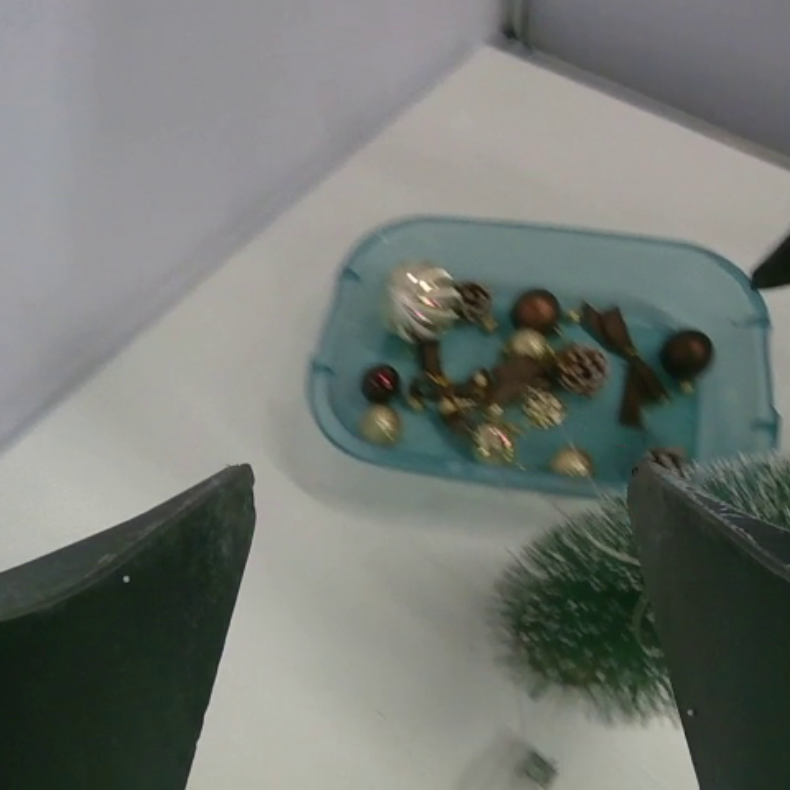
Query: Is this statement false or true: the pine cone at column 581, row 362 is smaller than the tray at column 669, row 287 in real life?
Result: true
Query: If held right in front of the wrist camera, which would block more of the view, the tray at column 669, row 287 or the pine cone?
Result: the tray
